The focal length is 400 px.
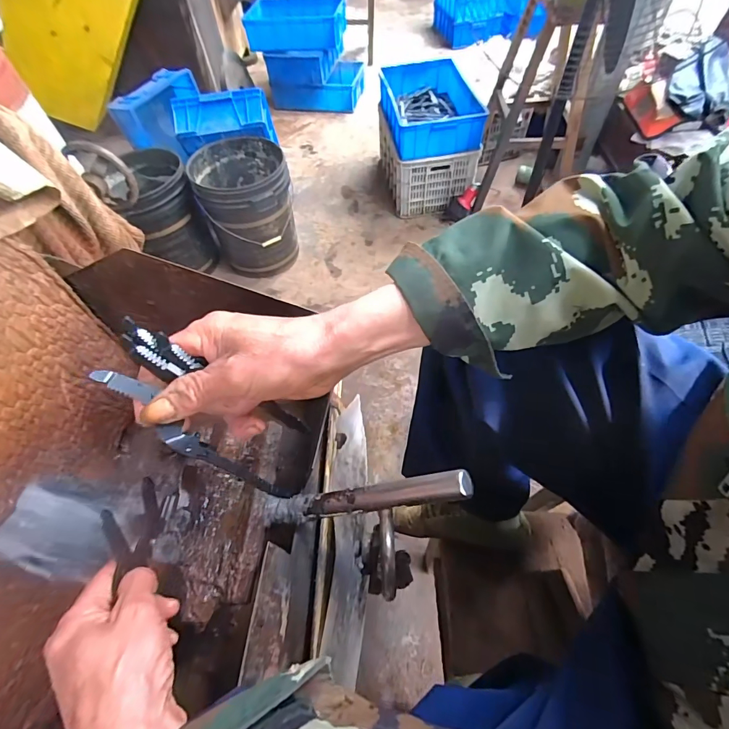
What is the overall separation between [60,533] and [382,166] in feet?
7.417

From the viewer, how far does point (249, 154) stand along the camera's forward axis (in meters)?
1.680

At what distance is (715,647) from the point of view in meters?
0.226

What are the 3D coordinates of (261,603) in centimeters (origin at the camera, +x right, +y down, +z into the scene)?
(-7.4, 17.2, 29.0)

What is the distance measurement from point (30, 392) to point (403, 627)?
1019mm

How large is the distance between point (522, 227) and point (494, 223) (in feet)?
0.062

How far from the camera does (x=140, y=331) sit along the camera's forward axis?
0.820 ft

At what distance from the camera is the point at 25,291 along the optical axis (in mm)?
393

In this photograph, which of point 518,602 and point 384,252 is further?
point 384,252

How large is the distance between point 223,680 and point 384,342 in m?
0.367

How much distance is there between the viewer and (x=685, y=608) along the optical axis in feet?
0.793

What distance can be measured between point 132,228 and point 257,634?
597mm

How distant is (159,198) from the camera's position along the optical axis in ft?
4.890

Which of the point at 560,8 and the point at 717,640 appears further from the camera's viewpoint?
the point at 560,8

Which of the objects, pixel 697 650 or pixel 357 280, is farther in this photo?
pixel 357 280

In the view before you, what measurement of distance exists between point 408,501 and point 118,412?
42.4 cm

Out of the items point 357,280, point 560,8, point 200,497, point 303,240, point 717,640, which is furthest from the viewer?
point 303,240

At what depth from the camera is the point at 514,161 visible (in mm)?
2144

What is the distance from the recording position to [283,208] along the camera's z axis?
165.6 cm

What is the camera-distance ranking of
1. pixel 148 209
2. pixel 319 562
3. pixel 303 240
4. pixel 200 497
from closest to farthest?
pixel 200 497
pixel 319 562
pixel 148 209
pixel 303 240

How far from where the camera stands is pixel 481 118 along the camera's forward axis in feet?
5.262

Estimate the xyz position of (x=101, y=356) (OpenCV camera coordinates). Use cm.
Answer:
(-31.2, -1.0, 47.8)

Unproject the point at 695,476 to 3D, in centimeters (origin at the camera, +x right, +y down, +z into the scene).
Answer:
(19.5, 6.6, 23.8)
